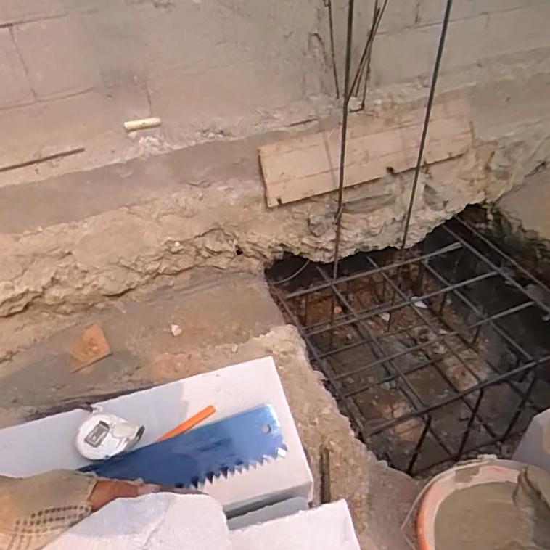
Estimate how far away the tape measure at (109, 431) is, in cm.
64.2
